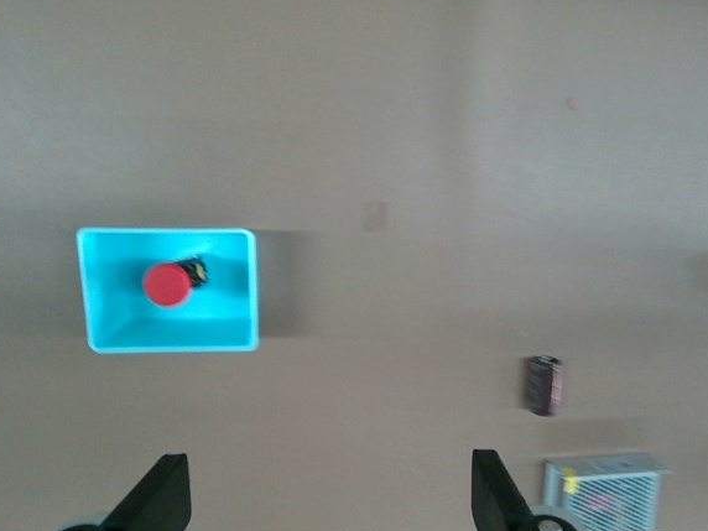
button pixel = x=165, y=286
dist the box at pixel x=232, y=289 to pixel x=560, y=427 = 0.407 m
